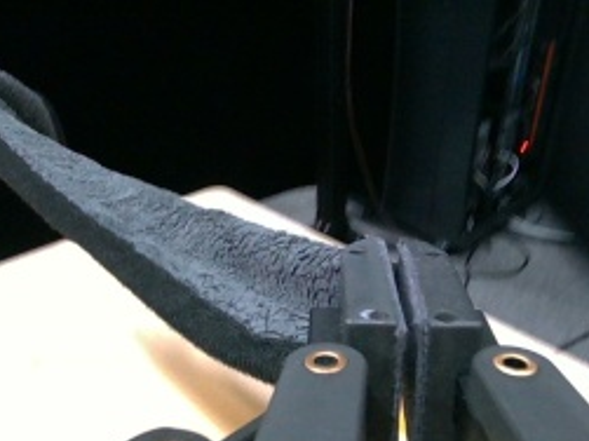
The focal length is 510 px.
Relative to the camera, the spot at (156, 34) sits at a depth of 1.19 m.
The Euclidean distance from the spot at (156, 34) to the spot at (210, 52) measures 0.15 m.
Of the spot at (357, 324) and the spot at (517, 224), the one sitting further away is the spot at (517, 224).
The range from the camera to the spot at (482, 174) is 1.73 m.
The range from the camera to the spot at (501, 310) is 1.60 m.
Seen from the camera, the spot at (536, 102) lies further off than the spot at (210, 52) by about 0.45 m.
